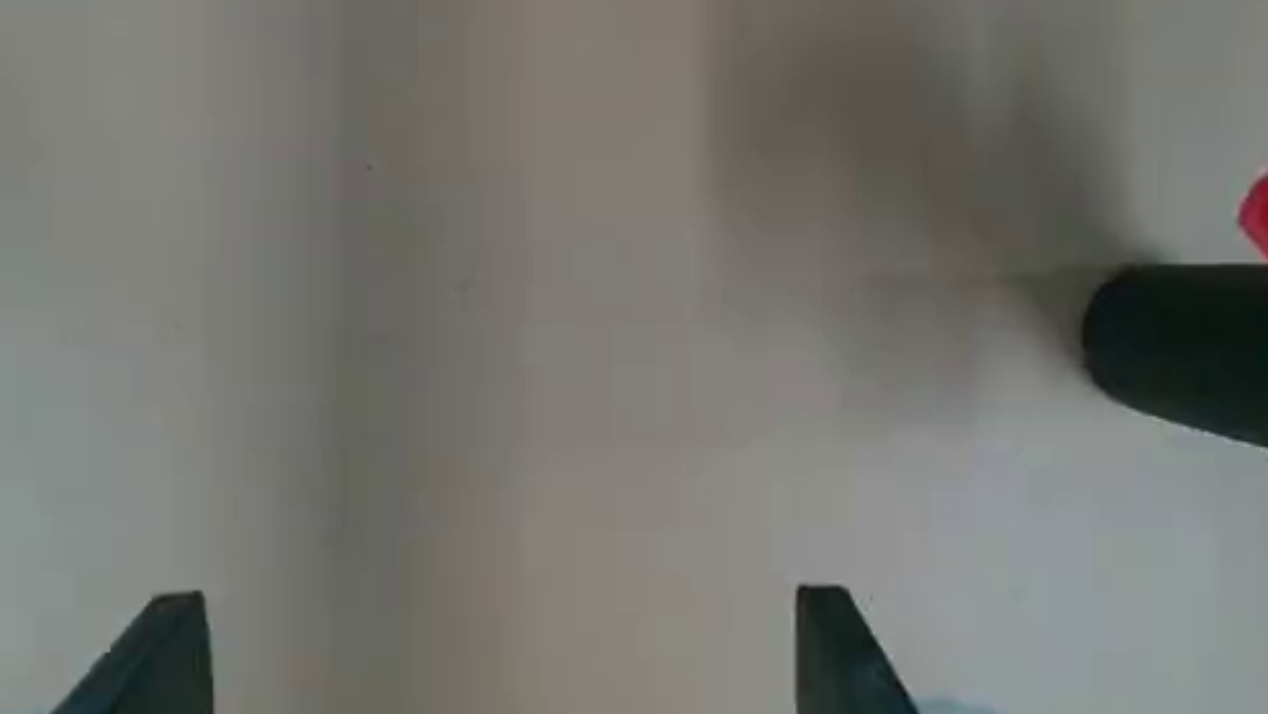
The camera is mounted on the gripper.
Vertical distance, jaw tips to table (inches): 19.3
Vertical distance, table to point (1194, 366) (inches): 4.8
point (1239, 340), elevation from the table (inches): 6.2
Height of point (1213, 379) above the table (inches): 5.4
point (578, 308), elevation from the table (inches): 0.0
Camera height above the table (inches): 25.5
